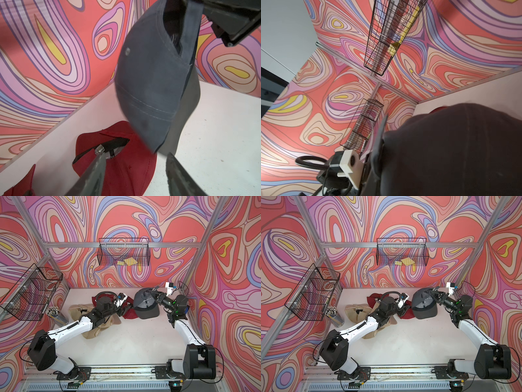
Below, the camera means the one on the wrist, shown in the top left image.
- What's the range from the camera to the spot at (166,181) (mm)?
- ~282 mm
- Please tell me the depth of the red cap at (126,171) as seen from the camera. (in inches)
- ~10.6 in
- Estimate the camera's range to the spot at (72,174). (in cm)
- ~32.5 cm
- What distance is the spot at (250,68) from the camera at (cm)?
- ~43.8 cm
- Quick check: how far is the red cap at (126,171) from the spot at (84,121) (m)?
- ~0.265 m
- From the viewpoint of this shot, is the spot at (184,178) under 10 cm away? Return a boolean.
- true
